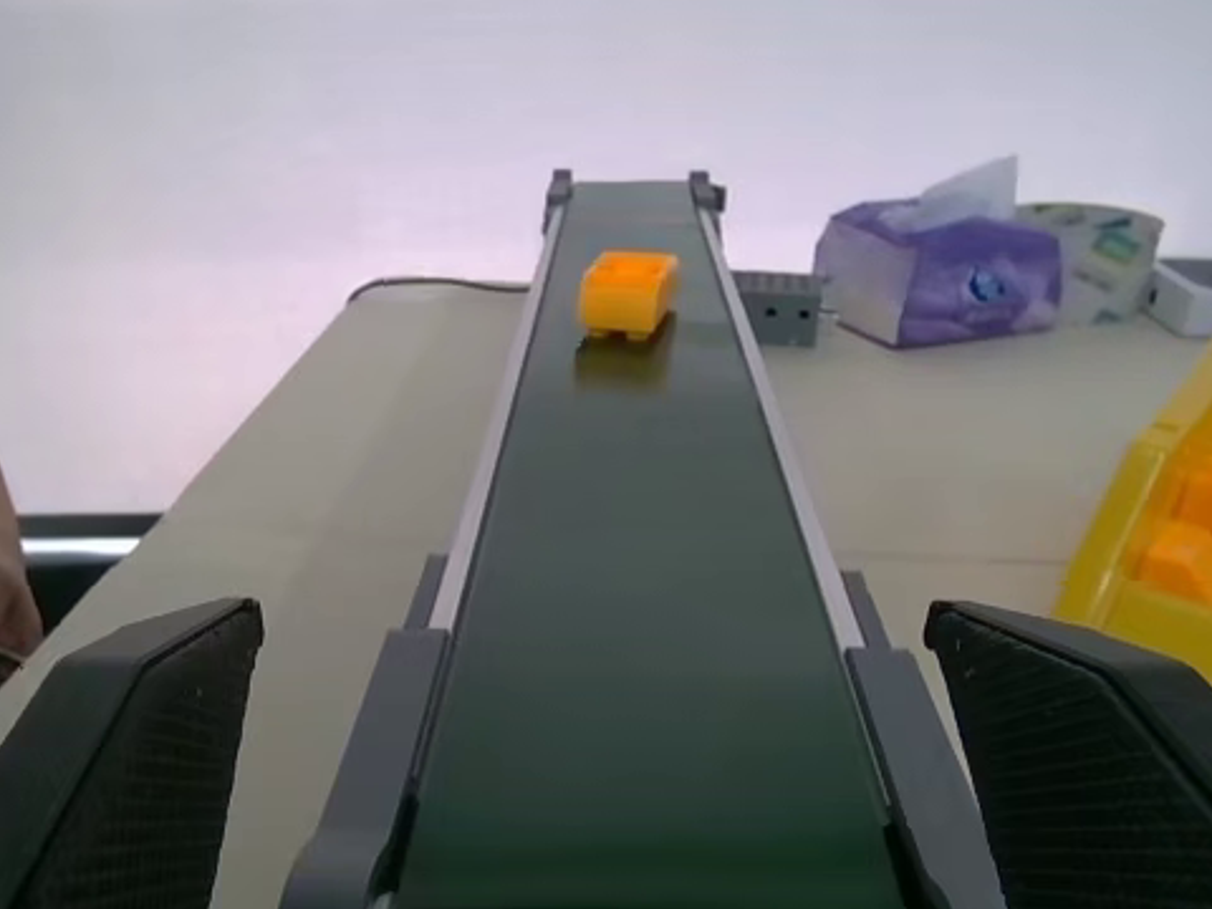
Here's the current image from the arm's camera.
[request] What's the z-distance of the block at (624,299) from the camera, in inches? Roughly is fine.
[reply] approximately 15 in
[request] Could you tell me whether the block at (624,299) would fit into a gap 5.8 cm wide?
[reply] yes
